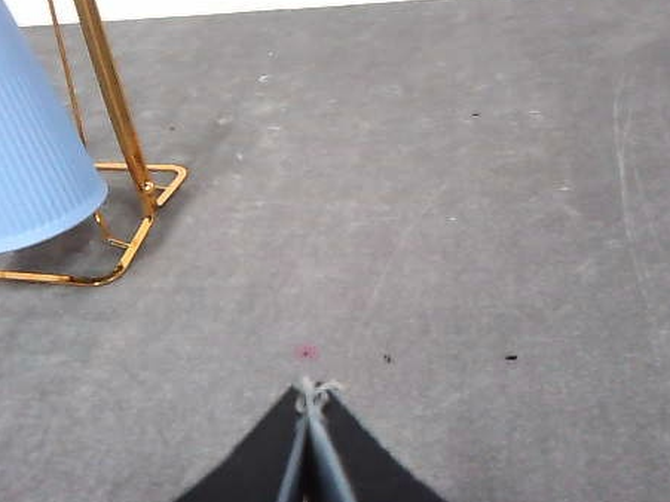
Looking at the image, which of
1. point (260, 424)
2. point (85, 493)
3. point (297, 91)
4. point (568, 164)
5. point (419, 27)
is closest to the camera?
point (260, 424)

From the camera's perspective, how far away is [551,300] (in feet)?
1.026

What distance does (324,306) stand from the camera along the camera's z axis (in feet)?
1.059

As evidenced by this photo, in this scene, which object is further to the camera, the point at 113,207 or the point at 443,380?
the point at 113,207

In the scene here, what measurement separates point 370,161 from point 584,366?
205 millimetres

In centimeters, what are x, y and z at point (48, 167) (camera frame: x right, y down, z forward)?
(-13.1, -3.8, 30.5)

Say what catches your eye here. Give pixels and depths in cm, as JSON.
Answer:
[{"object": "rack", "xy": [103, 83], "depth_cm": 35.1}]

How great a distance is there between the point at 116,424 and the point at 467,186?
23.8 centimetres

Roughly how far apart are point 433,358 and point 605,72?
1.081 ft

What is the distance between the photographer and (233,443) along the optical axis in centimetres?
26.1

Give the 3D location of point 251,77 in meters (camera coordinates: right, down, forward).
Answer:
(-0.070, -0.146, 0.570)

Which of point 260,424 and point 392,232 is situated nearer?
point 260,424

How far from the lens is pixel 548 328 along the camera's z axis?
0.978 feet

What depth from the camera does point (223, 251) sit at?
0.367 metres

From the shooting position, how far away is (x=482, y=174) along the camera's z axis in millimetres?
409

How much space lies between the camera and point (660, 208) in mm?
364

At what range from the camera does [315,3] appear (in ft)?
2.349

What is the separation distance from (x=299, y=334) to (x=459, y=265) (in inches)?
3.61
